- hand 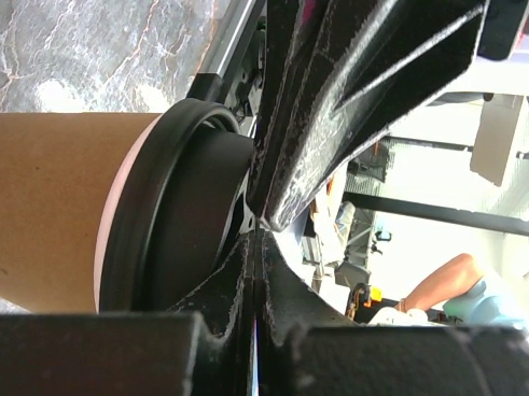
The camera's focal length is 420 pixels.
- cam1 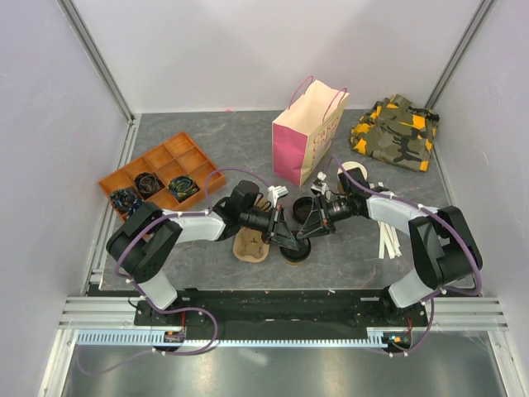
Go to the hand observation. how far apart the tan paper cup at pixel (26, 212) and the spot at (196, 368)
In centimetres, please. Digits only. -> 9.4
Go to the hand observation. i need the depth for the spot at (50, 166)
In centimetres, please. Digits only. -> 11.2
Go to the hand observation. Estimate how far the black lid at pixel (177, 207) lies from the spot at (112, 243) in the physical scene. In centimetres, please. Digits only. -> 1.7
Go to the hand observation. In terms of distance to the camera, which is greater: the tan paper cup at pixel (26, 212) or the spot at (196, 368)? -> tan paper cup at pixel (26, 212)
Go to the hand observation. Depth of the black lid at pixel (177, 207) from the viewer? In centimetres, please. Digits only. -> 10.3
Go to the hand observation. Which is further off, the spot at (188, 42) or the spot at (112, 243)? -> spot at (188, 42)
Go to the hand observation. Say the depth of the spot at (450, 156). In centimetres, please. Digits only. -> 424.9
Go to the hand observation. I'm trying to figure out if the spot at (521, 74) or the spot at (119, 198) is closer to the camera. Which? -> spot at (119, 198)
